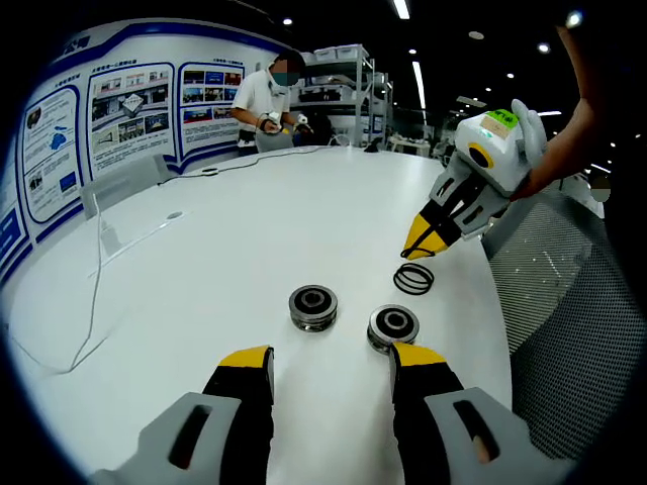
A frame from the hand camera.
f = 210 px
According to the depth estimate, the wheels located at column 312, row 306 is 16.9 centimeters from the camera.
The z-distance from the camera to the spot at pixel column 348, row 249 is 28.4 centimeters.
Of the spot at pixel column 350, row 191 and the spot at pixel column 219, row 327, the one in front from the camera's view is the spot at pixel column 219, row 327.
